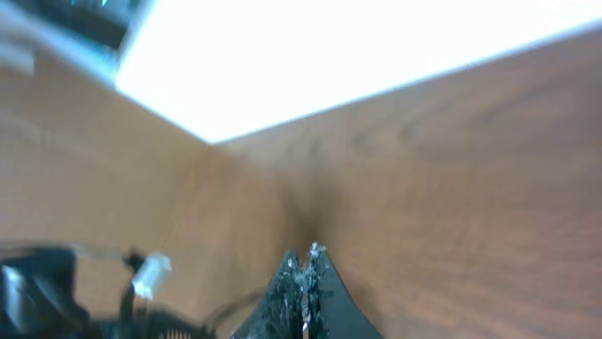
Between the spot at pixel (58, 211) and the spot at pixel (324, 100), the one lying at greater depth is the spot at pixel (58, 211).
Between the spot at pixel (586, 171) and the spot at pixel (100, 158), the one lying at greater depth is the spot at pixel (100, 158).
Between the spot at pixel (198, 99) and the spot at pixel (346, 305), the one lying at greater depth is the spot at pixel (198, 99).
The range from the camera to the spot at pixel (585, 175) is 283 millimetres.
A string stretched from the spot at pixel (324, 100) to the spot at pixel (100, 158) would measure 702 millimetres.
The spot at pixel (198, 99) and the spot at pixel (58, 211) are 495 millimetres apart.
